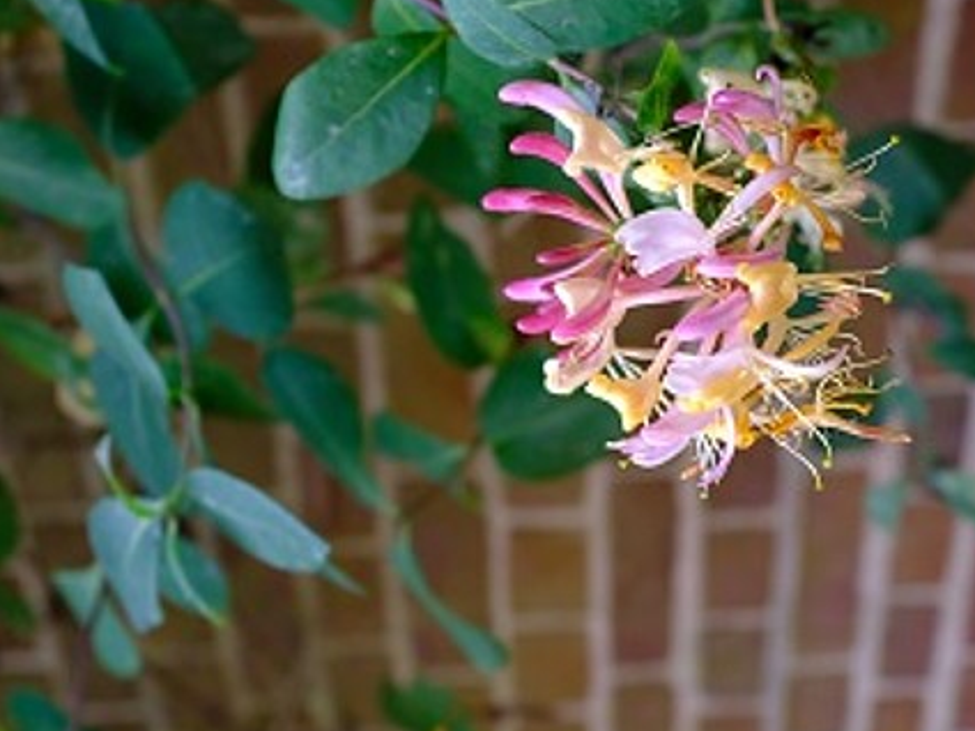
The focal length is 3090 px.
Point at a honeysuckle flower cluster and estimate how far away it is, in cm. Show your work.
Pixel: (700, 270)
Edge pixels: (589, 90), (815, 472)
Span in pixels = sqrt((815 - 589)^2 + (472 - 90)^2) = 444 px
True span ≈ 8.1 cm
Distance = focal length * true span / span in pixels = 3090 * 8.1 / 444 = 56.4 cm
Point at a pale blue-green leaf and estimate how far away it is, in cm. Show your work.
Pixel: (256, 520)
Edge pixels: (189, 479), (323, 564)
Span in pixels = sqrt((323 - 189)^2 + (564 - 479)^2) = 159 px
True span ≈ 3.4 cm
Distance = focal length * true span / span in pixels = 3090 * 3.4 / 159 = 66.1 cm
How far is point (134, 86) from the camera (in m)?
0.717
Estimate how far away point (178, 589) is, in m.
0.712
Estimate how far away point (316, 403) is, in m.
0.762
